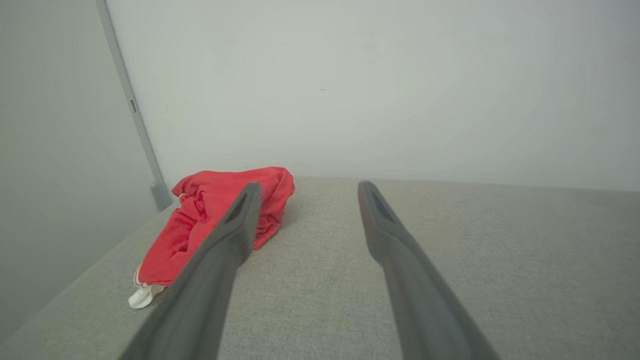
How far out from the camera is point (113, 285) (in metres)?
0.289

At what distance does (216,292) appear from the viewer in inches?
2.58

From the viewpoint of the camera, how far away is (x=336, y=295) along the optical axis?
246 mm

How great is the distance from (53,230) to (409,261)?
825 millimetres

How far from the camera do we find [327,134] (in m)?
0.676

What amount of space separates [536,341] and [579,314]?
58mm

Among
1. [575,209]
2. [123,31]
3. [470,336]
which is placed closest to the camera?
[470,336]

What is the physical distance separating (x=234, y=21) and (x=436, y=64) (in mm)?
501

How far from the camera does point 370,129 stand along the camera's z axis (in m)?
0.645

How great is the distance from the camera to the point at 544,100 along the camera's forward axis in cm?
53.2

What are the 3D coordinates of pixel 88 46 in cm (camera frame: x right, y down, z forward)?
(-59.3, -32.6, 59.9)

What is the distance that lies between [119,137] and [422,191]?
837 millimetres

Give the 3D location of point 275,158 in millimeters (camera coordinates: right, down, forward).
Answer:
(-127, -40, 742)

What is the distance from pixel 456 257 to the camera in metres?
0.278

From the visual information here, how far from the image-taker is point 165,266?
0.808 feet

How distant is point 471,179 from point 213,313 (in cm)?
72.5

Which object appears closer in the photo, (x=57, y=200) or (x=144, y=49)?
(x=57, y=200)

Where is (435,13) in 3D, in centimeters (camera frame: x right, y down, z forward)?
(25.5, -34.2, 51.4)

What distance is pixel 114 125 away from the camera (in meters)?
0.694

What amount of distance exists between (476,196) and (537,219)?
0.088m

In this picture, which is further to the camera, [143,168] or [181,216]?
[143,168]

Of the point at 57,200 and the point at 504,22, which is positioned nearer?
the point at 504,22

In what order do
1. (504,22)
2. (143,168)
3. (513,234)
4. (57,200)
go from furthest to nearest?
1. (143,168)
2. (57,200)
3. (504,22)
4. (513,234)
